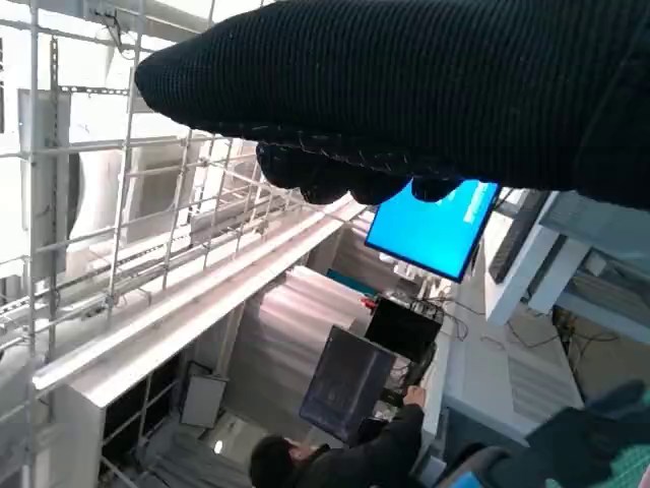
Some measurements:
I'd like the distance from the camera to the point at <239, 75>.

7.3 centimetres.

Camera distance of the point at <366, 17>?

6.3 centimetres.

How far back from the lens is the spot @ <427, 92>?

6.1 centimetres.

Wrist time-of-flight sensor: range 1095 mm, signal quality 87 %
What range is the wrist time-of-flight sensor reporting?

The sensor is reporting a range of 1095 mm.

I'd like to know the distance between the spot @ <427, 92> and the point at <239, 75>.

3.3 centimetres.

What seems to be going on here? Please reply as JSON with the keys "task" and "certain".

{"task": "someone reaching out an arm at a workstation, exact task unclear", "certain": false}

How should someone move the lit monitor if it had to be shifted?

Hold its frame, avoid pressing the screen.

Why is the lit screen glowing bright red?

It's glowing bright blue, not red.

